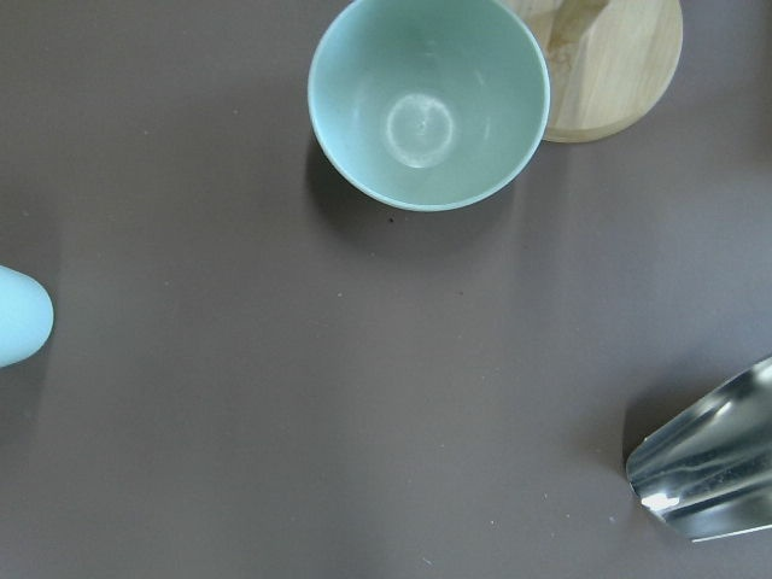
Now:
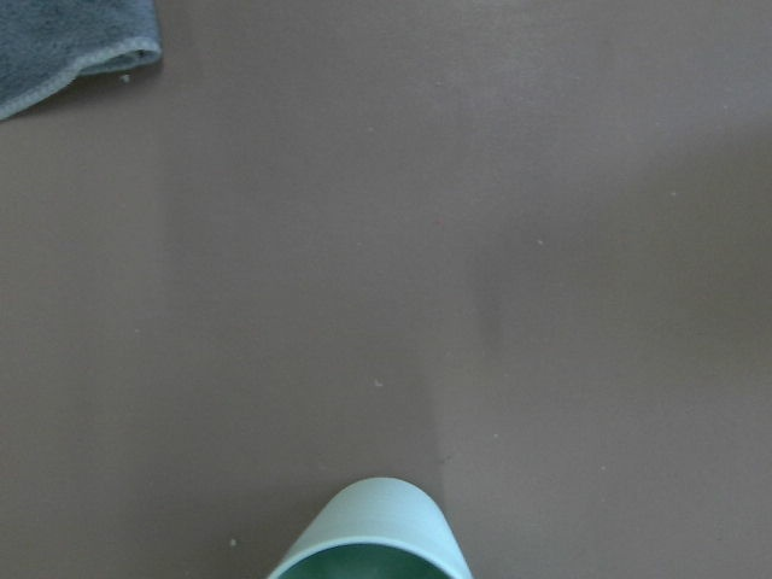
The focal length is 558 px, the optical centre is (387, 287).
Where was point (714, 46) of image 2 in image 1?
[272, 21]
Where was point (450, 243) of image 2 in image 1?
[84, 125]
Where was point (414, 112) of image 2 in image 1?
[73, 39]
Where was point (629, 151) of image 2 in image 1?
[208, 80]
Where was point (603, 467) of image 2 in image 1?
[164, 283]
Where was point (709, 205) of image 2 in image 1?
[255, 121]
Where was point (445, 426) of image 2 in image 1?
[62, 245]
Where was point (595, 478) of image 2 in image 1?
[157, 289]
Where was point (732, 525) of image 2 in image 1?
[244, 330]
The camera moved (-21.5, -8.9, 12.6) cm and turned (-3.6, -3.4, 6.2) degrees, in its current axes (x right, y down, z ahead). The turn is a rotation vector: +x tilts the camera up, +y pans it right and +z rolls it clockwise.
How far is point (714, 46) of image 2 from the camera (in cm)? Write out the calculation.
In image 1: (272, 21)
Lens distortion: small
Without the rotation = (272, 21) rotated by (3.6, 3.4, -6.2) degrees = (273, -7)
Disparity in x = 273 - 714 = -441 px
Pixels from centre = 273 - 387 = -114 px
Depth = (focal length * move right - pixels from centre * move ahead) / disparity = (558 * (-21.5) - (-114) * 12.6) / (-441) = (-11997 - (-1436.4)) / (-441) = -10560.6 / (-441) = 23.9 cm
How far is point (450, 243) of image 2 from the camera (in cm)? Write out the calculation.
In image 1: (84, 125)
Lens distortion: small
Without the rotation = (84, 125) rotated by (3.6, 3.4, -6.2) degrees = (103, 124)
Disparity in x = 103 - 450 = -347 px
Pixels from centre = 103 - 387 = -284 px
Depth = (focal length * move right - pixels from centre * move ahead) / disparity = (558 * (-21.5) - (-284) * 12.6) / (-347) = (-11997 - (-3578.4)) / (-347) = -8418.6 / (-347) = 24.3 cm
